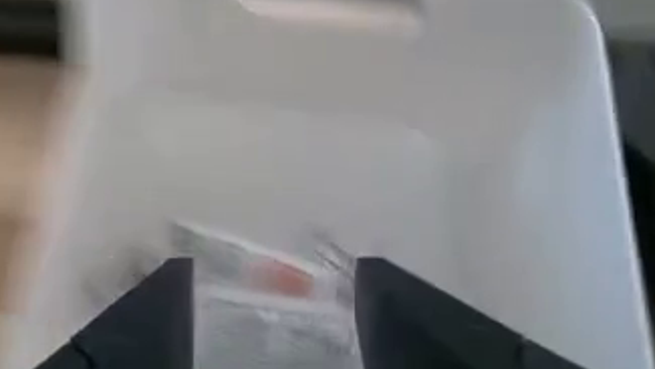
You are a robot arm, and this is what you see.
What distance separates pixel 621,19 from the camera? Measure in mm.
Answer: 1384 mm
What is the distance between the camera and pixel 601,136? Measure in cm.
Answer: 17.7 cm
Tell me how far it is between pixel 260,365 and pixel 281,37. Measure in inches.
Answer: 4.0 in
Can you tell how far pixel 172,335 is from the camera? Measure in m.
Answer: 0.080 m
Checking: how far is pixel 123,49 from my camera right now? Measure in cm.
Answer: 19.9 cm
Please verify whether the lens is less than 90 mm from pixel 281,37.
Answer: No
